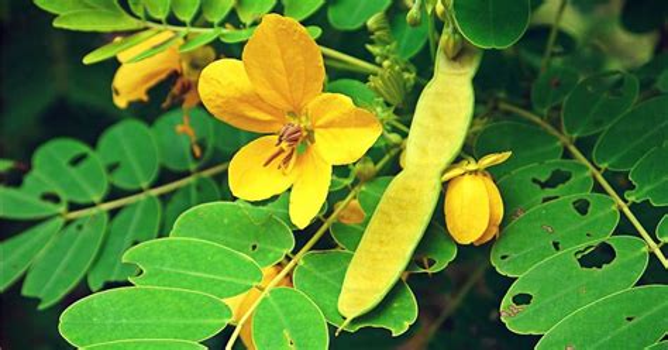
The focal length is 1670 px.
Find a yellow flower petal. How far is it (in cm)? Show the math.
Position in the image: (283, 64)
Endpoints: (267, 14), (300, 112)
Size in pixels = √((300 - 267)² + (112 - 14)²) = 103 px
Physical size ≈ 2.5 cm
Depth = focal length · physical size / size in pixels = 1670 · 2.5 / 103 = 40.5 cm
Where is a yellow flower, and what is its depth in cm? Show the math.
Position in the image: (286, 119)
Endpoints: (255, 31), (317, 212)
Size in pixels = √((317 - 255)² + (212 - 31)²) = 191 px
Physical size ≈ 4.7 cm
Depth = focal length · physical size / size in pixels = 1670 · 4.7 / 191 = 41.1 cm
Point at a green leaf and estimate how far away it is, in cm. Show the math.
Position in the image: (572, 282)
Endpoints: (502, 318), (646, 246)
Size in pixels = √((646 - 502)² + (318 - 246)²) = 161 px
Physical size ≈ 3.7 cm
Depth = focal length · physical size / size in pixels = 1670 · 3.7 / 161 = 38.4 cm
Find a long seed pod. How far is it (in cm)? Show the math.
Position in the image: (412, 184)
Endpoints: (344, 325), (474, 48)
Size in pixels = √((474 - 344)² + (325 - 48)²) = 306 px
Physical size ≈ 7.3 cm
Depth = focal length · physical size / size in pixels = 1670 · 7.3 / 306 = 39.8 cm
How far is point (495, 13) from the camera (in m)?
0.41
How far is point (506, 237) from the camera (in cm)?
40.6
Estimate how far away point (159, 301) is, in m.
0.39
